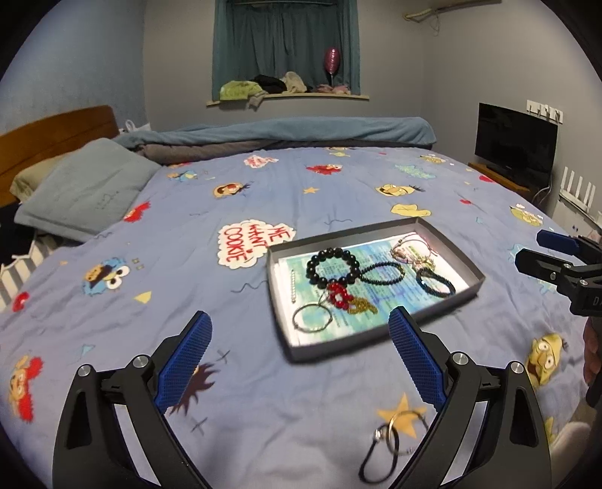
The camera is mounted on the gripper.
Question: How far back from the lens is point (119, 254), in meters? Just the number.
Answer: 0.388

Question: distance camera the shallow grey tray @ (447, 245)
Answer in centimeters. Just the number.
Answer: 34.1

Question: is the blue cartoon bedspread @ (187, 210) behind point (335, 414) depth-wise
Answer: yes

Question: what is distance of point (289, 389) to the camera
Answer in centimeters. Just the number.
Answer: 20.4

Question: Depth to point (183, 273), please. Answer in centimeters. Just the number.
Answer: 35.6

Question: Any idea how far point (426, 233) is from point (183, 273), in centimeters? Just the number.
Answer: 44.2

